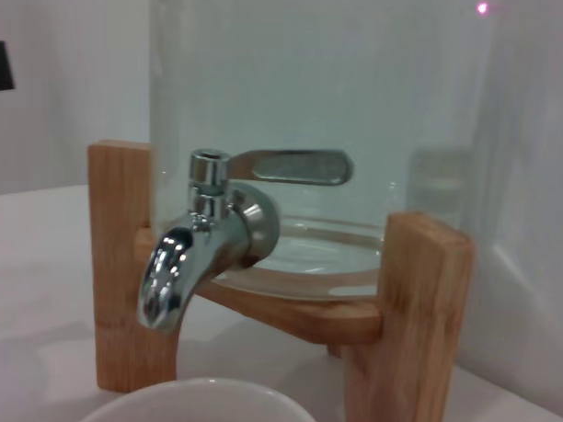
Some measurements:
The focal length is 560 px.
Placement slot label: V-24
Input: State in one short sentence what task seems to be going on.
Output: A white cup or bowl seems to be getting positioned near the spigot of a drink dispenser, perhaps to be filled.
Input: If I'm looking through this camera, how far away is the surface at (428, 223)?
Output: It's about 0.202 m away.
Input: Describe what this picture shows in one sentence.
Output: A clear container with a shiny metal spigot rests on a wooden stand on a white surface, with the rim of a white cup or bowl visible at the bottom.
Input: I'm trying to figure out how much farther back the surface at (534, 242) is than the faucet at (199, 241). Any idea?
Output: 0.146 m, approximately.
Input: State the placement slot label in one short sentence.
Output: The placement slot label is V-24.
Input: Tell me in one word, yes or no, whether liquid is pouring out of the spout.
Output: No
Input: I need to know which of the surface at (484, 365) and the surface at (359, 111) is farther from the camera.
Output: the surface at (484, 365)
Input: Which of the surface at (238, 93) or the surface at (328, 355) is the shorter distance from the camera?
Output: The surface at (238, 93) is closest.
